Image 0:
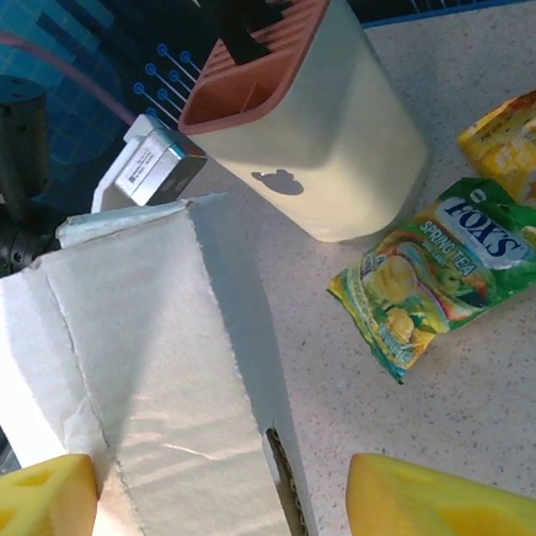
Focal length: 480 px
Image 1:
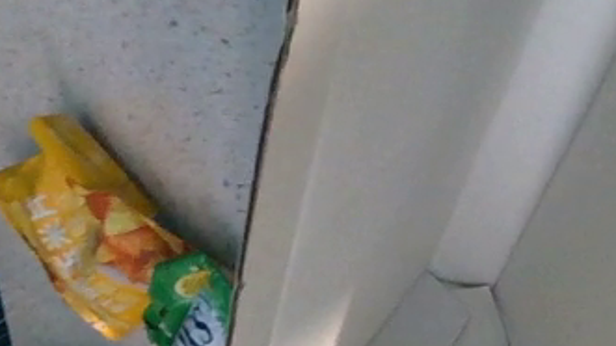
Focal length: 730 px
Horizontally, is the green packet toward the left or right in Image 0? Right
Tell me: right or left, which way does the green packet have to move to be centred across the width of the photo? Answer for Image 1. Right
